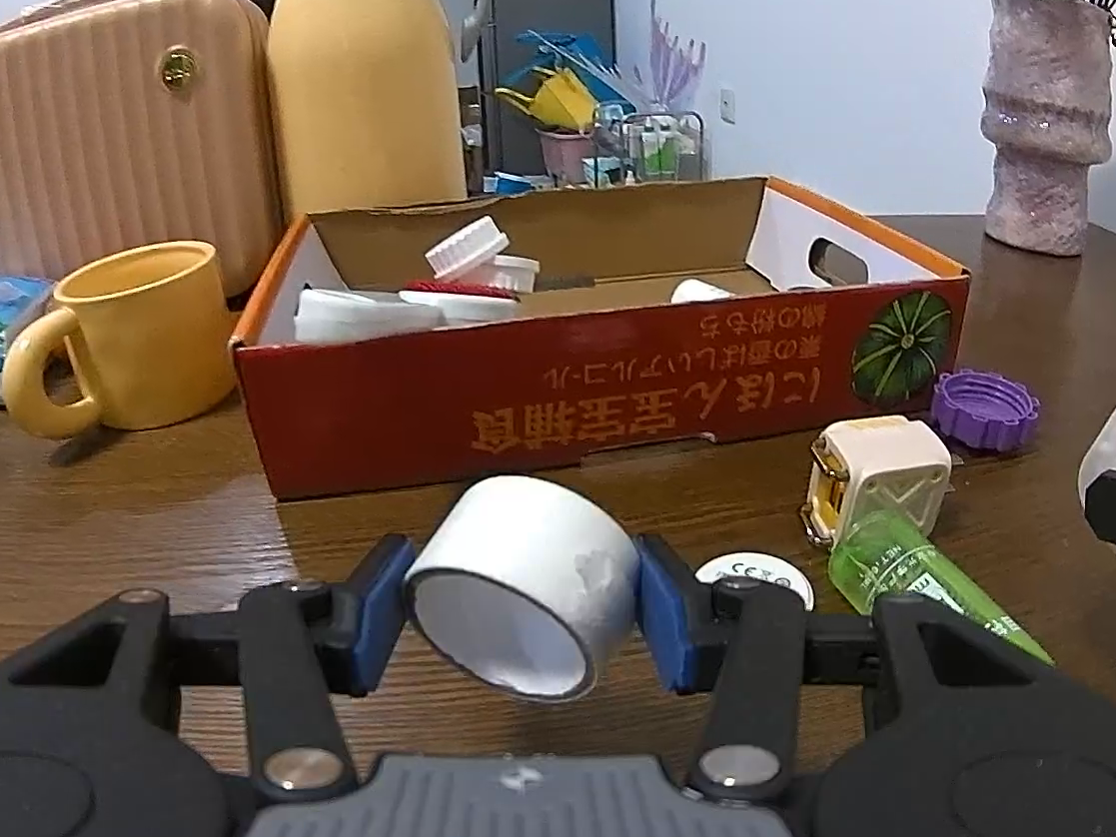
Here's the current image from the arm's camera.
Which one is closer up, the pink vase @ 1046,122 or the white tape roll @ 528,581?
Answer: the white tape roll
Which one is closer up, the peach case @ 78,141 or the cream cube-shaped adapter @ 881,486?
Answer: the cream cube-shaped adapter
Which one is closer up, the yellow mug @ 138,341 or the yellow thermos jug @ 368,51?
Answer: the yellow mug
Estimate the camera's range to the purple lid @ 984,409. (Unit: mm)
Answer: approximately 301 mm
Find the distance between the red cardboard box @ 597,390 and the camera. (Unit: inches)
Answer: approximately 11.6 in
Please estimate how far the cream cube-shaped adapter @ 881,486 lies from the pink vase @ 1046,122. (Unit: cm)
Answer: approximately 51.0 cm
